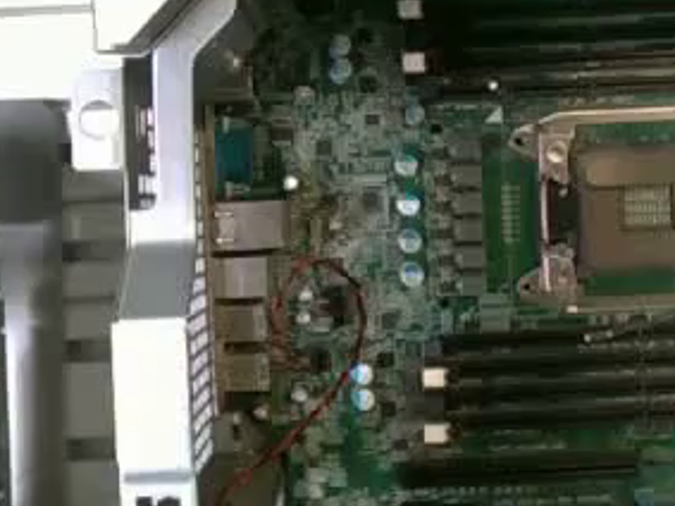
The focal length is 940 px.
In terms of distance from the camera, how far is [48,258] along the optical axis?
0.385 meters

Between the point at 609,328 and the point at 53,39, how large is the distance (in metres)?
0.250

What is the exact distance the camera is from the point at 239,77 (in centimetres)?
33.7

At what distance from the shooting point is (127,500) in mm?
214

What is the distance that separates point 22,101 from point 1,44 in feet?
0.085

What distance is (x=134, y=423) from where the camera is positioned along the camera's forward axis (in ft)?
0.699

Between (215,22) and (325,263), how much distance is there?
0.498 feet

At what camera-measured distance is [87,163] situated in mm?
226

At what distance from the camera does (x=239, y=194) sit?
0.356 metres

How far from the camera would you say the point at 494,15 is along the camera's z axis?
355mm

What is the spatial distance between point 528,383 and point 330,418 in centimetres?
7.7

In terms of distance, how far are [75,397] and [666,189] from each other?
0.248 meters

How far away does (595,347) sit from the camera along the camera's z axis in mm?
359

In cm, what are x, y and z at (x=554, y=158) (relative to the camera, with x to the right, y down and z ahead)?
(8.3, -3.6, 35.3)

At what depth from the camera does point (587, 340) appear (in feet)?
1.177

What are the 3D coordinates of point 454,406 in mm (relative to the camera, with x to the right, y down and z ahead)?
(44, 58, 359)

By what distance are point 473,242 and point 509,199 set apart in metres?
0.023

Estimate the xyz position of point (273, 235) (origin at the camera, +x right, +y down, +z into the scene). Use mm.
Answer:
(-22, -7, 333)

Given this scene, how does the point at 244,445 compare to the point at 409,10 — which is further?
the point at 244,445
